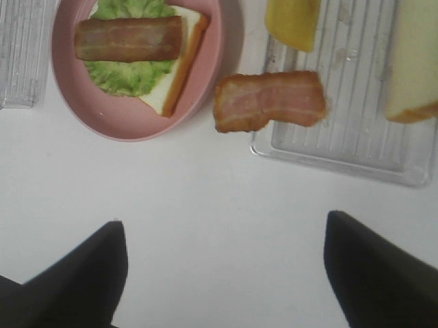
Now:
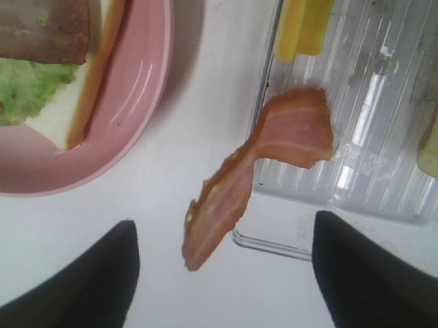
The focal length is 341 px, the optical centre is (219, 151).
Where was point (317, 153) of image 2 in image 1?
[316, 115]
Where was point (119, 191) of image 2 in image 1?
[187, 152]
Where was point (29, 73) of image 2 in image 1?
[148, 69]
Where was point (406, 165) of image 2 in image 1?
[382, 122]
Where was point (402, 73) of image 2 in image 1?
[367, 59]
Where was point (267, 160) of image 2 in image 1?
[284, 124]
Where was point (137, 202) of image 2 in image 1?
[198, 159]
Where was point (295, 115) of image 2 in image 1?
[297, 86]
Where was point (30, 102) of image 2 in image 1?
[146, 85]
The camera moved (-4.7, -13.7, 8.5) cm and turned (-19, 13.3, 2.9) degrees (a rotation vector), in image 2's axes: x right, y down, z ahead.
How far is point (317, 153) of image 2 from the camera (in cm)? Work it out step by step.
Match in image 1: (316, 115)
Lens distortion: small
Corrected for the turn = (316, 115) rotated by (19, -13.3, -2.9) degrees = (234, -8)
Shift in y = -8 - 153 = -161 px
Pixels from centre = -8 - 151 = -159 px
Depth = (focal length · move down - pixels from centre · move ahead) / shift = (341 · (-13.7) - (-159) · 8.5) / (-161) = (-4671.7 - (-1351.5)) / (-161) = -3320.2 / (-161) = 20.6 cm
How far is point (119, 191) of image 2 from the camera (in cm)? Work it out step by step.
Match in image 1: (187, 152)
Lens distortion: small
Corrected for the turn = (187, 152) rotated by (19, -13.3, -2.9) degrees = (96, 35)
Shift in y = 35 - 191 = -156 px
Pixels from centre = 35 - 151 = -116 px
Depth = (focal length · move down - pixels from centre · move ahead) / shift = (341 · (-13.7) - (-116) · 8.5) / (-156) = (-4671.7 - (-986)) / (-156) = -3685.7 / (-156) = 23.6 cm
